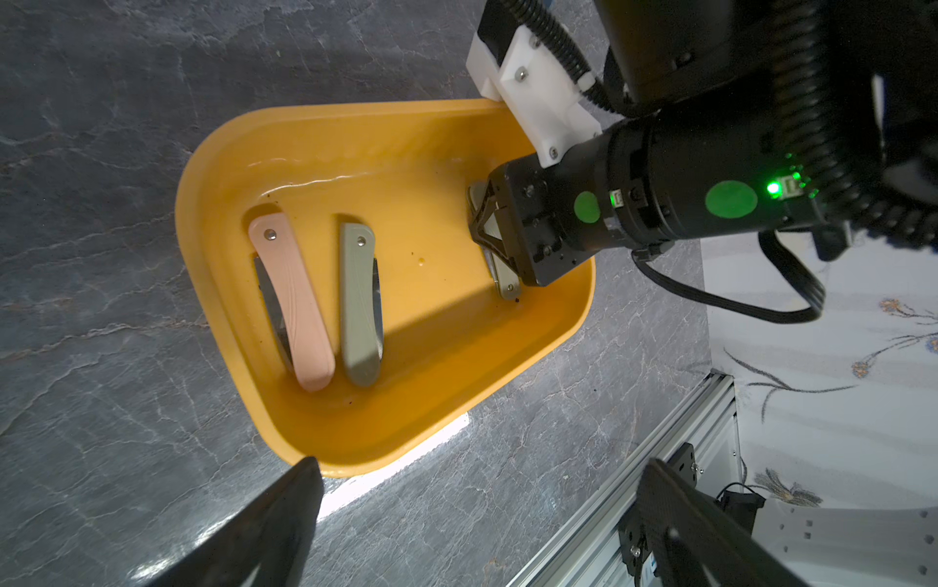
Q1. Give the depth of the pink folded knife located at 292,305 relative to the camera. In mm, please. Roughly is fine.
A1. around 190mm

Q2. Could you work out the distance between the pink folded knife located at 292,305 and the grey-green folded knife located at 360,305, in mm? Roughly is fine.
A2. around 39mm

Q3. ok so the grey folded fruit knife located at 502,282 and the grey-green folded knife located at 360,305, which one is further away from the camera in this shot
A3. the grey folded fruit knife

Q4. Estimate the grey-green folded knife located at 360,305's real width, not how big it looks in the image. In mm, please. Roughly is fine.
A4. around 25mm

